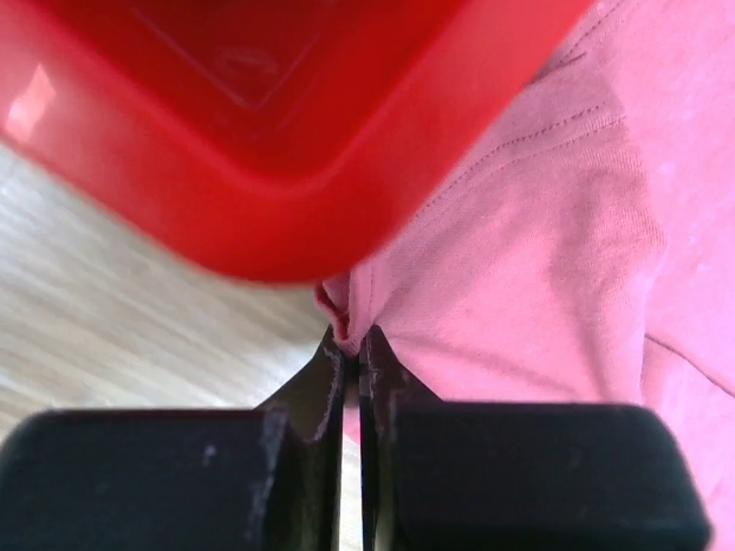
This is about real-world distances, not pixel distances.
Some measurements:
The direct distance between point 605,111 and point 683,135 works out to 3.4 cm.
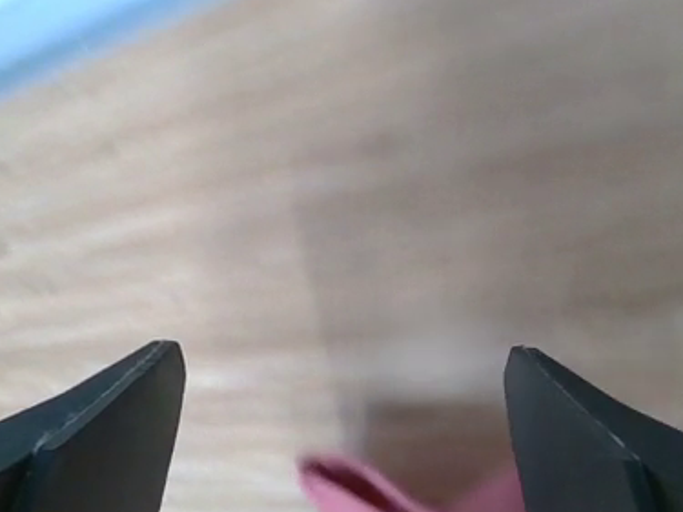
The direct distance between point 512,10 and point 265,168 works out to 7.8 cm.
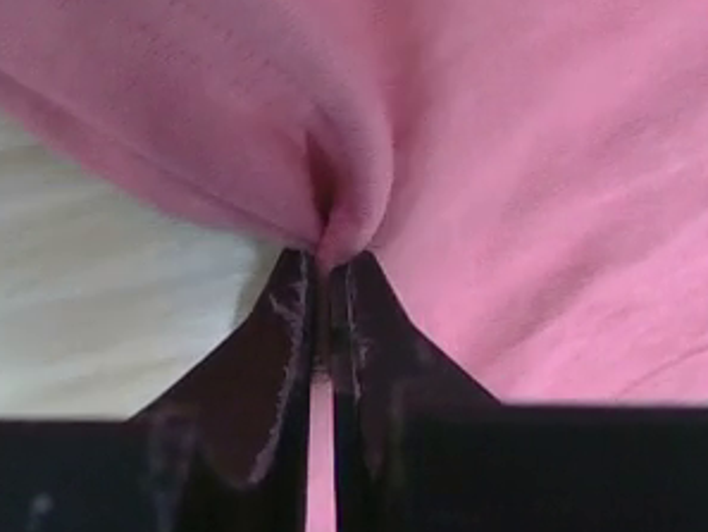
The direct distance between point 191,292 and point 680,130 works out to 8.6 cm.
